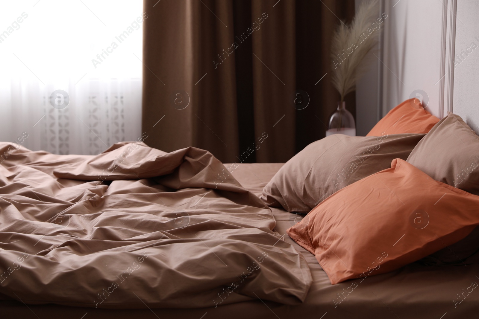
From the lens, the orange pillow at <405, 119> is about 2.02 m away.
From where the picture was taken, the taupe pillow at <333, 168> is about 1.72 m away.
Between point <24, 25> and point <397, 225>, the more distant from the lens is point <24, 25>.
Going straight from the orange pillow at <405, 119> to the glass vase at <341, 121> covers 0.80 m.
